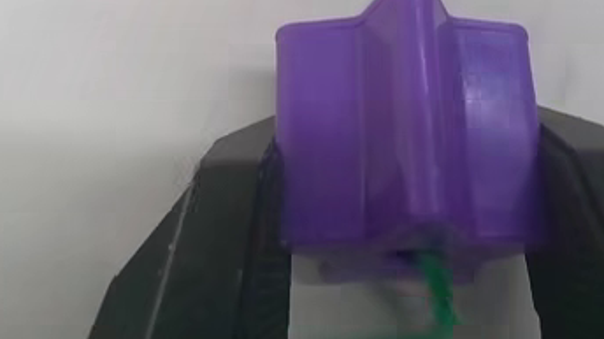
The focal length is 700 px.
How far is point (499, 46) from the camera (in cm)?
8.7
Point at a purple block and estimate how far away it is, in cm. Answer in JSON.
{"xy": [408, 123], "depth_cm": 7.5}
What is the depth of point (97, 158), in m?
0.104
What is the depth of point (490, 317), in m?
0.087
